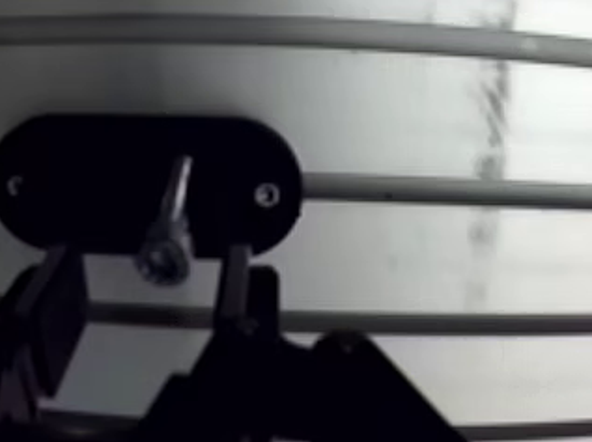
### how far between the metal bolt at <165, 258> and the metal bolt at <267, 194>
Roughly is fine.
2 inches

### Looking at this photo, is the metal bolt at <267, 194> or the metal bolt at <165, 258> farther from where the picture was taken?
the metal bolt at <267, 194>

